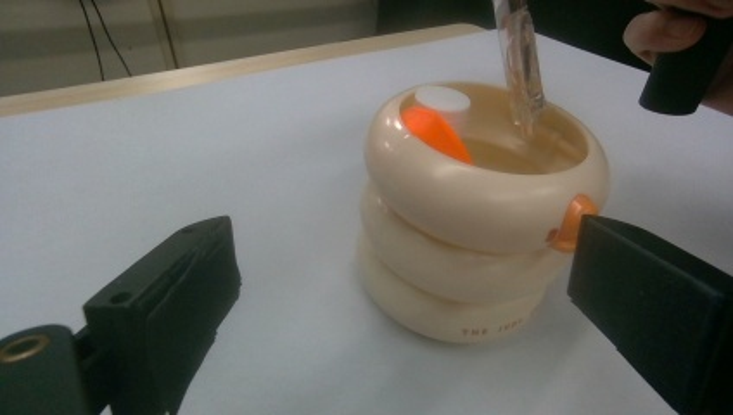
[request] Do you see a frosted translucent pen anywhere? Reply YES or NO.
[reply] YES.
[request] Find the cream ringed holder and give the pixel.
[reply] (484, 215)
[request] From where this photo was taken, how far away is the small orange knob?
[reply] Approx. 128 mm.
[request] How far away does the white cap sit from the point where this was shot?
[reply] Approx. 170 mm.
[request] Report the depth value at the spot at pixel (312, 49).
[reply] Approx. 537 mm.
